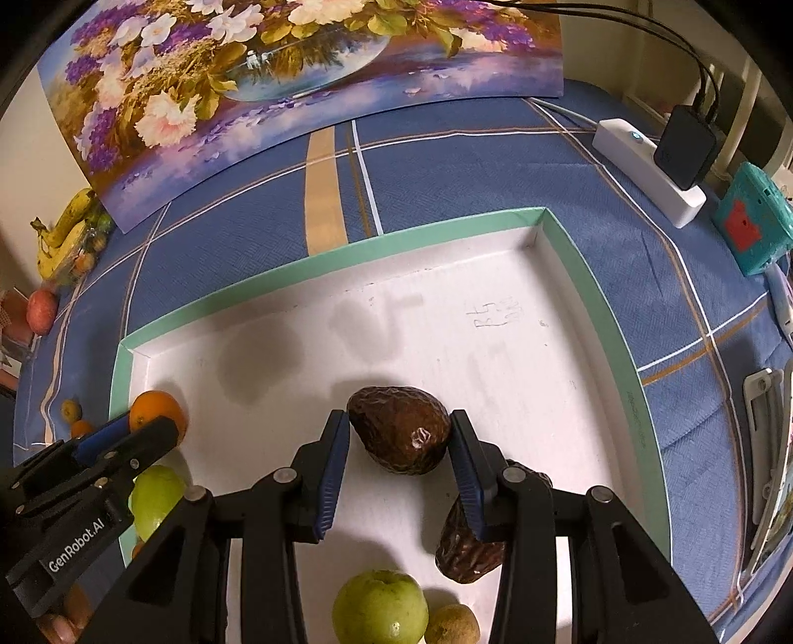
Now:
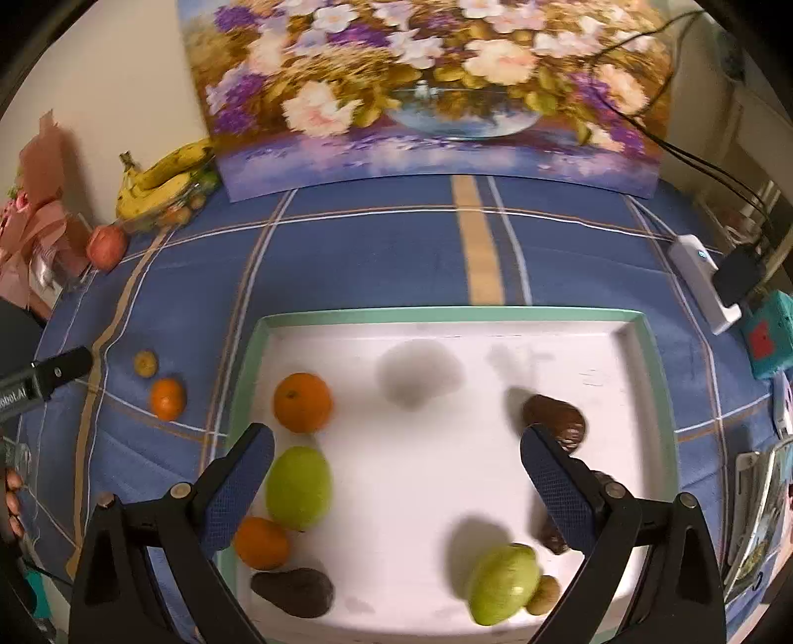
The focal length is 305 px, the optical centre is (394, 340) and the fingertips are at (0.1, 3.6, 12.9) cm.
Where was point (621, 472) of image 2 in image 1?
[562, 446]
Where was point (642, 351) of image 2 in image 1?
[563, 264]
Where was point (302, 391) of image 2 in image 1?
[142, 410]
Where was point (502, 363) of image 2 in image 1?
[351, 325]
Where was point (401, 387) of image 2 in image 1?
[240, 383]
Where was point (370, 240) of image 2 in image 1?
[219, 228]
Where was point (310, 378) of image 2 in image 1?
[154, 395]
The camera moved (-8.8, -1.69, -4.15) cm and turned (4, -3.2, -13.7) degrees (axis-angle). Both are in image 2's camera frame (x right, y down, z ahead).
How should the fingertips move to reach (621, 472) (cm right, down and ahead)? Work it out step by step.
In image 1: (562, 446)
Lens distortion: too large to triangulate
Depth ≈ 15.3 cm
Right of the camera ≈ 15.7 cm
Down from the camera ≈ 9.2 cm
From the fingertips = (right, down, depth) - fingertips = (15.7, 9.2, 15.3) - (0.1, 3.6, 12.9) = (15.6, 5.6, 2.4) cm
Between the fingers? no
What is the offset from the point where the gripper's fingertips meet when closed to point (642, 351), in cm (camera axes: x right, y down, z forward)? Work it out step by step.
In image 1: (563, 264)
Lens distortion: too large to triangulate
Depth ≈ 17.5 cm
Right of the camera ≈ 18.8 cm
Down from the camera ≈ 0.9 cm
From the fingertips = (right, down, depth) - fingertips = (18.8, 0.9, 17.5) - (0.1, 3.6, 12.9) = (18.7, -2.7, 4.6) cm
Between the fingers? no
